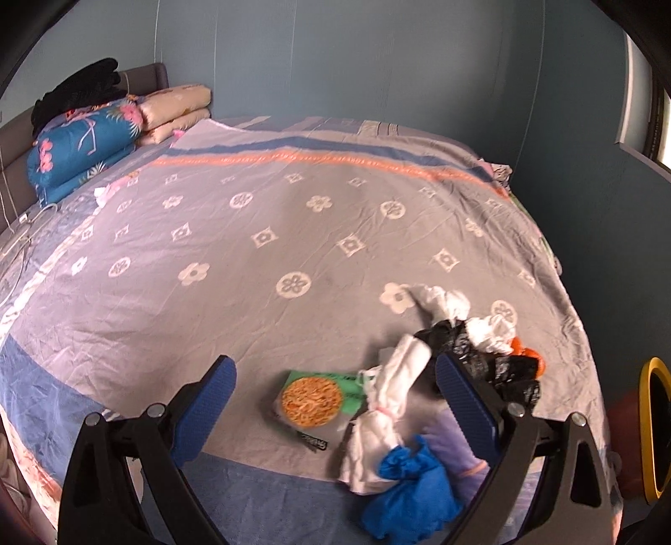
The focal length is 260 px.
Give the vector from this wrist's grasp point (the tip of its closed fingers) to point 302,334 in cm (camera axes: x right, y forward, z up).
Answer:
(-3.5, 14.5, -1.9)

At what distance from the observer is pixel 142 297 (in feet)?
0.940

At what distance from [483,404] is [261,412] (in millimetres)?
195

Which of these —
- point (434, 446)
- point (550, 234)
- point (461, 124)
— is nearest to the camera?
point (434, 446)

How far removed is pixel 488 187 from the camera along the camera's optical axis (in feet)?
1.772

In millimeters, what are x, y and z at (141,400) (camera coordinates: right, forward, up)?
(-200, 188, -118)

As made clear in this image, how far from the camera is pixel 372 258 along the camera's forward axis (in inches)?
14.47

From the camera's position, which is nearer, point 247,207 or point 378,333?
point 378,333

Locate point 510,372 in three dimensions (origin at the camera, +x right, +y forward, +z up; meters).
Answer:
(0.187, 0.218, -0.093)

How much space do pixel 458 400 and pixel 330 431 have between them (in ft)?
0.369

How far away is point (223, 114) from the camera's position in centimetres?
141.6

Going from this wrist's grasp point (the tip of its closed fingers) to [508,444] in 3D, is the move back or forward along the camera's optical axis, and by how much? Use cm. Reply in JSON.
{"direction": "back", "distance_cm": 8.0}

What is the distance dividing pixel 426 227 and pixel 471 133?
4.194 ft

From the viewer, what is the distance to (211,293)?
0.305 metres

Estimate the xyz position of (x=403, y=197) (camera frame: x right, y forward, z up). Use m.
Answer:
(0.130, 0.465, 0.168)

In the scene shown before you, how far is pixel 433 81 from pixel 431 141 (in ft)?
2.676

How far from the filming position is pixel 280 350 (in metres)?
0.258

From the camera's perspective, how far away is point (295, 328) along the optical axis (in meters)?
0.280

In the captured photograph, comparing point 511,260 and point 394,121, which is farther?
point 394,121

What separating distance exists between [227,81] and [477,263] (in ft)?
6.181

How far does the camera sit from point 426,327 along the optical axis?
0.953 ft

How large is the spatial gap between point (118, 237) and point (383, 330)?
0.516 metres

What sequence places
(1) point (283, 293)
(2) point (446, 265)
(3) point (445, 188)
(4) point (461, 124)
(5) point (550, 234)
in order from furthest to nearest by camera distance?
(4) point (461, 124), (5) point (550, 234), (3) point (445, 188), (2) point (446, 265), (1) point (283, 293)

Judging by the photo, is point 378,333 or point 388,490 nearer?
point 388,490

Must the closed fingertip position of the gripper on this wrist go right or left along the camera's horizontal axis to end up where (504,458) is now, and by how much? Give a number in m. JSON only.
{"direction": "right", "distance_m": 0.046}

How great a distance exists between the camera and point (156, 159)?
59.2 centimetres

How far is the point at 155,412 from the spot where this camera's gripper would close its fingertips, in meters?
0.091
